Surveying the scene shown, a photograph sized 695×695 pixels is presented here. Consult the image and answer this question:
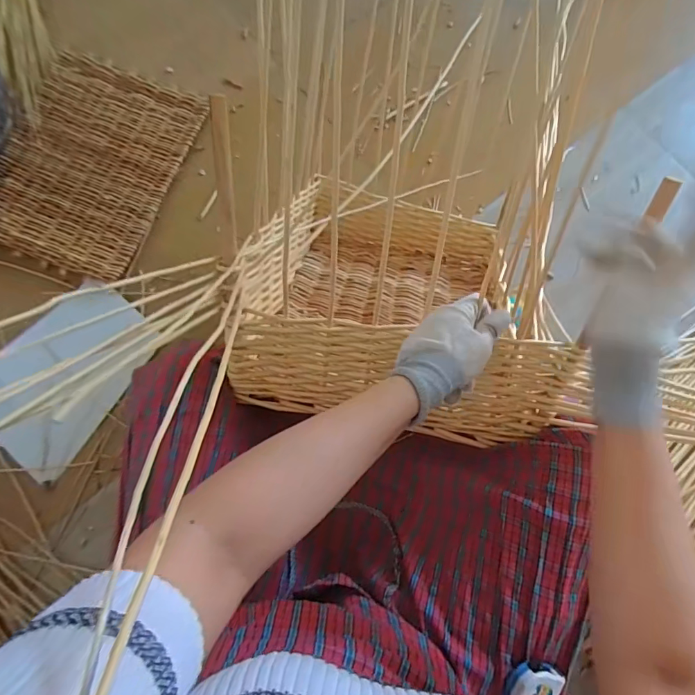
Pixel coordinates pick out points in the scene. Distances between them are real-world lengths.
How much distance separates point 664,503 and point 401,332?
0.283 meters

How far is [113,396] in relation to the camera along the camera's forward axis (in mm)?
897

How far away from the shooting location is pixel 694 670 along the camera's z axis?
27.9 cm

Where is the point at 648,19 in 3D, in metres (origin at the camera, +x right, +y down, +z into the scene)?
(0.769, -0.830, 1.098)

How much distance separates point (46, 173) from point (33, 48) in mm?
317

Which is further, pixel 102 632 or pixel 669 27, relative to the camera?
pixel 669 27

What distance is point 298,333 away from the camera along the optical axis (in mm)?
523

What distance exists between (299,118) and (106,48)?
0.597 meters

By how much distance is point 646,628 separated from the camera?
0.981 ft

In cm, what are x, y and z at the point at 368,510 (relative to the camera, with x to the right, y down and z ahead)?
(3.1, 21.6, 59.9)

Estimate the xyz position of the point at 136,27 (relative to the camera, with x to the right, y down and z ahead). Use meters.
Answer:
(-0.473, -0.727, 1.075)

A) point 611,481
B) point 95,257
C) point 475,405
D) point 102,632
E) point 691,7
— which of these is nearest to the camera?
point 102,632

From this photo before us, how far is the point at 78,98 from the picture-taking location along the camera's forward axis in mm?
1064

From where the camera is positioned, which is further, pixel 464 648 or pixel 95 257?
pixel 95 257

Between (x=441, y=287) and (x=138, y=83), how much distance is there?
837 millimetres

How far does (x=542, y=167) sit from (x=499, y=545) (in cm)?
72.9

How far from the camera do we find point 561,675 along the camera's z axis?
43.2 cm

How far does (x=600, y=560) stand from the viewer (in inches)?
13.12

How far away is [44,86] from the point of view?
3.504 ft

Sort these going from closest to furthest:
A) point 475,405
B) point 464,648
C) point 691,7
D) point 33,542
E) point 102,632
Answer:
point 102,632
point 464,648
point 475,405
point 33,542
point 691,7

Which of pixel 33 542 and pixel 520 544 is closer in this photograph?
pixel 520 544

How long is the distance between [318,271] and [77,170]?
596 millimetres

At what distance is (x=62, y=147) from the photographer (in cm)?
105.0
